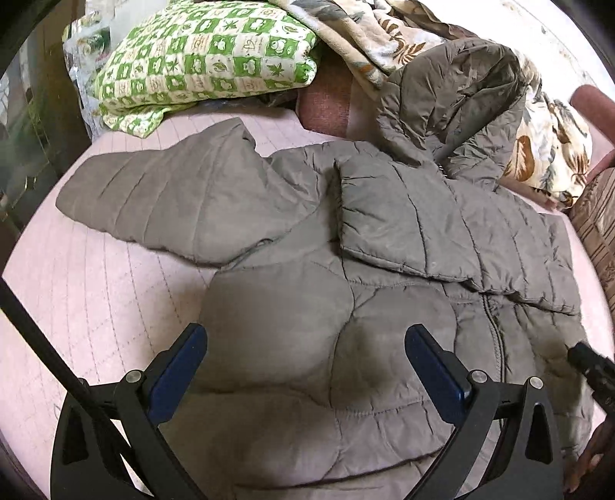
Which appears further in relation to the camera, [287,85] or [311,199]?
[287,85]

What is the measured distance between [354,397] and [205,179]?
0.678ft

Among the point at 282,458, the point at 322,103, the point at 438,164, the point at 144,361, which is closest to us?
the point at 282,458

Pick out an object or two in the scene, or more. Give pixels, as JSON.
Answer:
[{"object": "green checked pillow", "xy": [208, 54]}, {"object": "pink quilted bed cover", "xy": [96, 292]}, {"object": "leaf-print blanket", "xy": [546, 154]}]

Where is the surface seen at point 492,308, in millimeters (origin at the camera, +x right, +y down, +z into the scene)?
(186, 51, 179)

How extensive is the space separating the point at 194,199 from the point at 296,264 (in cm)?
10.5

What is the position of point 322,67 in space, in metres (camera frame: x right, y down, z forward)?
(0.029, -0.347, 0.333)

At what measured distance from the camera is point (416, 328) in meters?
0.100

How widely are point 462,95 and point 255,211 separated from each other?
37.5 centimetres

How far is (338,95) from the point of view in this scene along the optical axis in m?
0.361

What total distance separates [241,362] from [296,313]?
0.048 meters

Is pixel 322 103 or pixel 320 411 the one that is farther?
pixel 322 103

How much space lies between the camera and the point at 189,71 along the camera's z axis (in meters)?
0.266

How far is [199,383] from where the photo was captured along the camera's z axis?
121 mm

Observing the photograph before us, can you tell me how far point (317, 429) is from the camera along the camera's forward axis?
11.2cm

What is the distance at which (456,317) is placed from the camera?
0.550 feet

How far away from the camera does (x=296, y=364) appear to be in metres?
0.135

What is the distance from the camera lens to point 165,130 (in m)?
0.347
